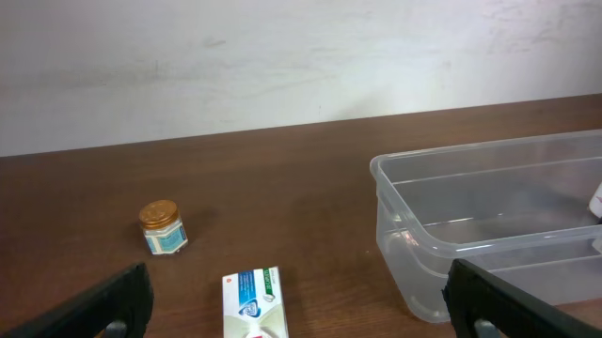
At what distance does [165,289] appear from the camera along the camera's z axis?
296 mm

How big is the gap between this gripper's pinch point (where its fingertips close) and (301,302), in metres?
0.202

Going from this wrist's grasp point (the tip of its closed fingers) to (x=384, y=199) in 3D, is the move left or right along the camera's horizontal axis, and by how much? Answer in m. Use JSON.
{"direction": "right", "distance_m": 0.074}

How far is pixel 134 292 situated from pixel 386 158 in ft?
0.820

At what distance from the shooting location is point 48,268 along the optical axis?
1.060 feet

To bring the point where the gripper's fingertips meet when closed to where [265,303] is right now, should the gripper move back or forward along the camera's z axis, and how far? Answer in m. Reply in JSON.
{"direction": "forward", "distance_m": 0.150}

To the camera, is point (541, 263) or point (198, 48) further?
point (198, 48)

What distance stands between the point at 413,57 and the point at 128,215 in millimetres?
558

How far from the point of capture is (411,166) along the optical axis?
0.305 m

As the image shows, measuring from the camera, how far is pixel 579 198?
0.369m

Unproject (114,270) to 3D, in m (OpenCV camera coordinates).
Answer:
(-0.198, 0.106, 0.318)

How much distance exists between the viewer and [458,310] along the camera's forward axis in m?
0.088

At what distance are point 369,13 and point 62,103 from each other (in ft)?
1.845

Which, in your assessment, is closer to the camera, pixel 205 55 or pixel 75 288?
pixel 75 288

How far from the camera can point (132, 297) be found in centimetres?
8.5

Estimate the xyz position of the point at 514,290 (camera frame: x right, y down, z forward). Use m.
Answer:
(0.050, 0.028, 0.071)

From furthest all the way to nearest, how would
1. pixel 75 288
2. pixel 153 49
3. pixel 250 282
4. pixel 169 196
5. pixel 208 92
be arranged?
pixel 208 92
pixel 153 49
pixel 169 196
pixel 75 288
pixel 250 282

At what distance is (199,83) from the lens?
0.550 meters

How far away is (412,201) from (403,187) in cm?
2.5

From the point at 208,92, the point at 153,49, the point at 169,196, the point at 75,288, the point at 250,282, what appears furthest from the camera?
the point at 208,92

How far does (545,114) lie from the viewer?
62.0 cm

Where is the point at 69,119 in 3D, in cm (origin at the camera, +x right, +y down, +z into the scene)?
(-42.1, -9.1, 54.5)

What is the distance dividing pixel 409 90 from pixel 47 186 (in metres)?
0.660

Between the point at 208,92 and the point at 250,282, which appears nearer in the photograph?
the point at 250,282

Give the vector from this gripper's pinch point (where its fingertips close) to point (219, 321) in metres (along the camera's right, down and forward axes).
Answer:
(-0.071, 0.099, 0.169)

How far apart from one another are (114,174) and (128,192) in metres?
0.073

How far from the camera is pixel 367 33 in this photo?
55.3 centimetres
